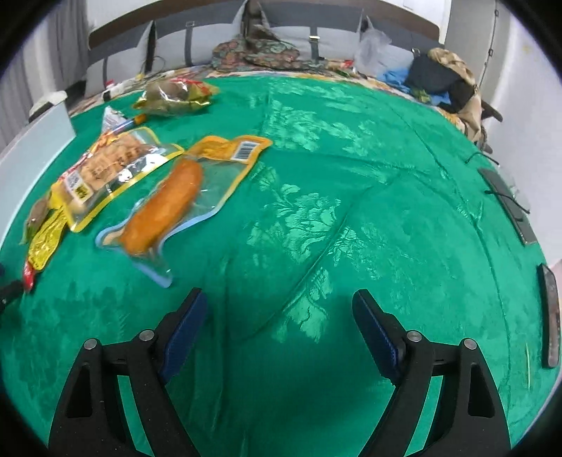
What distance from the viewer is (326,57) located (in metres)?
0.82

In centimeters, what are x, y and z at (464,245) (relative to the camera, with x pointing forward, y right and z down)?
(14.7, 17.5, 1.2)

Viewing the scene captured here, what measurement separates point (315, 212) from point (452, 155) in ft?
0.93

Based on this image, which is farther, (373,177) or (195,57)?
(195,57)

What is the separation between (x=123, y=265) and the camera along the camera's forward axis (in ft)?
0.42

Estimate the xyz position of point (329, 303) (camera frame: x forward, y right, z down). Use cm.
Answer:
(12.1, 3.0, 4.2)

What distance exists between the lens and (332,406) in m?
0.09

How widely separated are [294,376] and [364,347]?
0.141 feet

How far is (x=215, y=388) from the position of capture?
89mm

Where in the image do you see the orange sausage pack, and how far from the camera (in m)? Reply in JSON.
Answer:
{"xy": [165, 207], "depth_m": 0.140}

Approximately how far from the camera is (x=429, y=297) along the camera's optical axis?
121 millimetres

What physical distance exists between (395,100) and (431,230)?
40.4 centimetres

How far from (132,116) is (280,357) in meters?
0.43

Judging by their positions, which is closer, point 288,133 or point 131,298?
point 131,298

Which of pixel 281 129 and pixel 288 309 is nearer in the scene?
pixel 288 309

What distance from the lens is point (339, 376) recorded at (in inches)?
3.78

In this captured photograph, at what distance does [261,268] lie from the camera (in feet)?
0.44

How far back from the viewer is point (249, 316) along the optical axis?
115 mm
